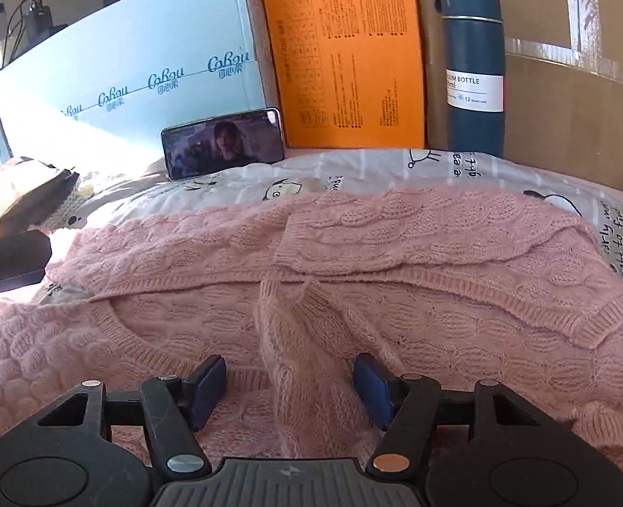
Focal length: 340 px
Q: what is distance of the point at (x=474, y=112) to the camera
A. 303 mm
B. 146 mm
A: A. 303 mm
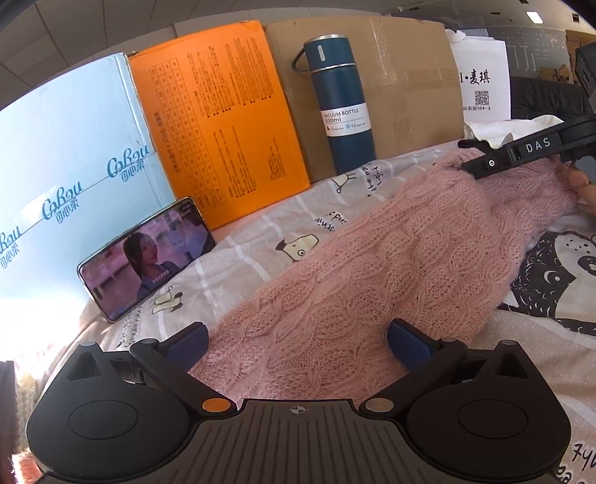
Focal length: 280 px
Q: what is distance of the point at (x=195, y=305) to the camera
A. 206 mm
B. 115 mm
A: A. 206 mm
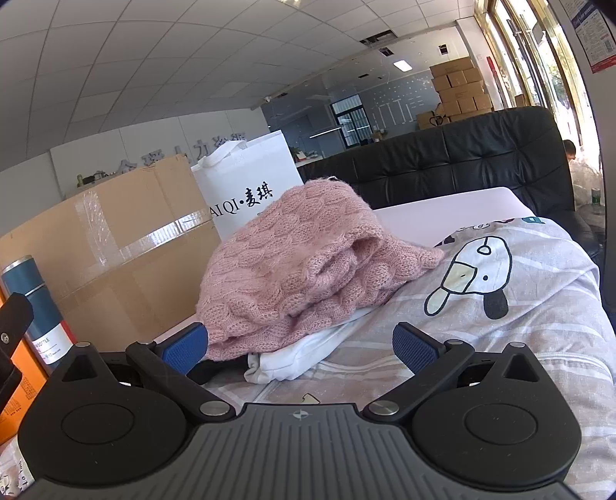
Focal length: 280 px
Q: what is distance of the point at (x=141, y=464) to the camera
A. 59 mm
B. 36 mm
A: B. 36 mm
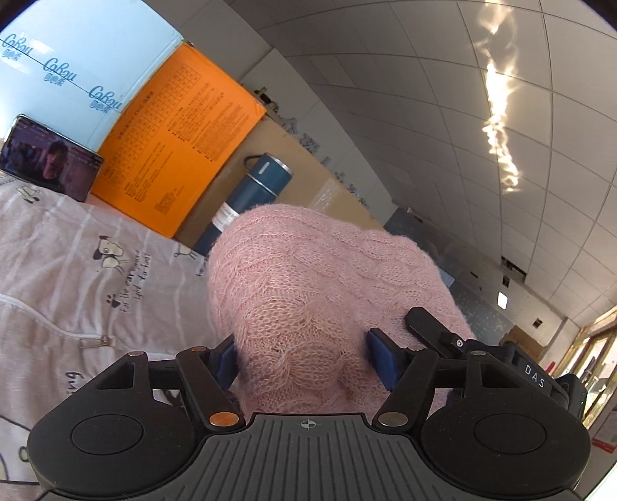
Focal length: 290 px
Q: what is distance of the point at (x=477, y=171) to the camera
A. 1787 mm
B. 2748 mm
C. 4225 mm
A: B. 2748 mm
